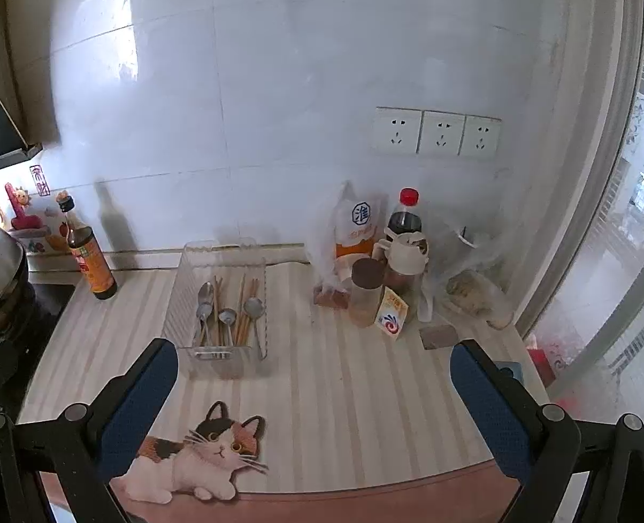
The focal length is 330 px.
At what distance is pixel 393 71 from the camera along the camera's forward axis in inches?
17.66

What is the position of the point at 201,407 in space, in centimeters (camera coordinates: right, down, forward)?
(-18.4, 22.9, 45.0)

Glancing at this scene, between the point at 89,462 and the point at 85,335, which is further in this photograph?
the point at 85,335

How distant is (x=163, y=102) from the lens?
1.484 feet

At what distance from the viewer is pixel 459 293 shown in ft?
1.882

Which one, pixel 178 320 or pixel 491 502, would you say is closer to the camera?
pixel 491 502

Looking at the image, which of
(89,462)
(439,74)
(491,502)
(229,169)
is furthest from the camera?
(229,169)

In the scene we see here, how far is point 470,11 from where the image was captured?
370 millimetres

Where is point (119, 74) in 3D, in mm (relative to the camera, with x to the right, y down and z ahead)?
(-337, -310, 402)

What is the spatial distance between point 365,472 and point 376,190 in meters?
0.479

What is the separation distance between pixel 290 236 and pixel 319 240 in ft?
0.327

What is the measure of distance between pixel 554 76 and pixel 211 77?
619mm

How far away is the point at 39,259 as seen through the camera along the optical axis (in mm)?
637

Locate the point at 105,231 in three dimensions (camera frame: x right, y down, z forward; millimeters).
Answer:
(-483, -63, 616)

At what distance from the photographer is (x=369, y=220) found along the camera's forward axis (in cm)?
59.3

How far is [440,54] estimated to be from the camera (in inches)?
16.74

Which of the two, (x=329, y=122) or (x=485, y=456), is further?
(x=329, y=122)

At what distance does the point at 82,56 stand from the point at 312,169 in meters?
0.478

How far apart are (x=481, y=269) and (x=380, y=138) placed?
0.311 meters

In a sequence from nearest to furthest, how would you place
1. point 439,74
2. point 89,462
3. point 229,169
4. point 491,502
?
point 89,462 → point 491,502 → point 439,74 → point 229,169

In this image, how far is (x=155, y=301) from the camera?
0.611 m

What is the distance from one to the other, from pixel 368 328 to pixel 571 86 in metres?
0.584

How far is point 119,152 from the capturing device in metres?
0.500
